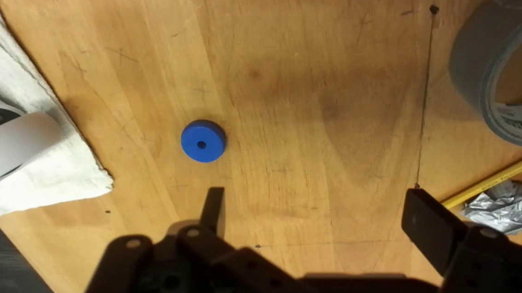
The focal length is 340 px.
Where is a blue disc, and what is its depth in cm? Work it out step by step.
Location: (202, 134)
Opposite edges: (183, 131), (223, 151)
Size in pixels = √((223 - 183)² + (151 - 131)²) = 45 px
Physical size ≈ 3.7 cm
Depth = focal length · physical size / size in pixels = 340 · 3.7 / 45 = 28.0 cm
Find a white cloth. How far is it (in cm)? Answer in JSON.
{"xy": [64, 177], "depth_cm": 32.0}
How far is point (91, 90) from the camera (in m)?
0.274
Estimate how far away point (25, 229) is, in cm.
38.6
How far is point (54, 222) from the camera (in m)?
0.373
